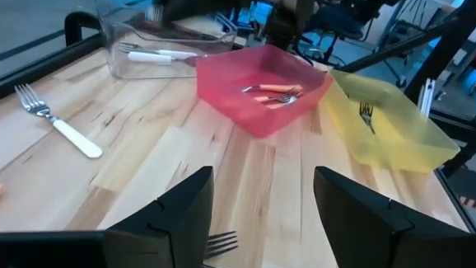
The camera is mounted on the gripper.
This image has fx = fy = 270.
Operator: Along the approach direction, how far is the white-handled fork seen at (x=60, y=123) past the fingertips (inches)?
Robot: About 9.2 inches.
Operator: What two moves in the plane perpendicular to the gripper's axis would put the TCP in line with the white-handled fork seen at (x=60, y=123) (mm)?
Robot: Go 248 millimetres to the left and 53 millimetres down.
